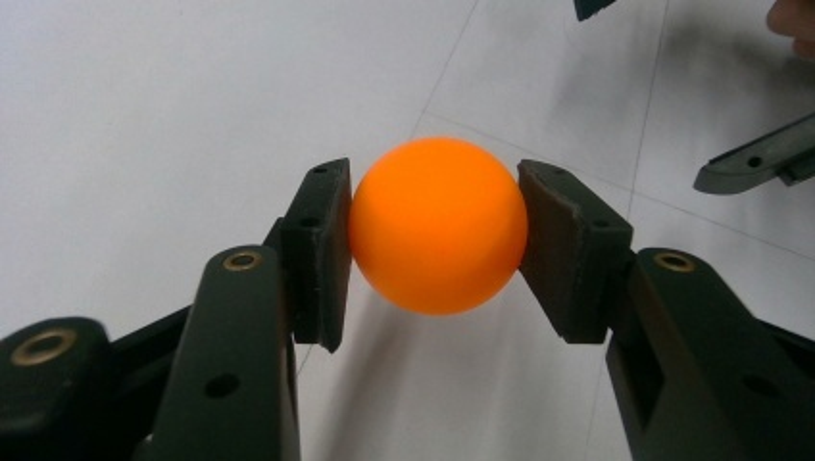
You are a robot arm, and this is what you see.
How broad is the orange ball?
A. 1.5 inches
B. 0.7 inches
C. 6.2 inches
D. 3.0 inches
A. 1.5 inches
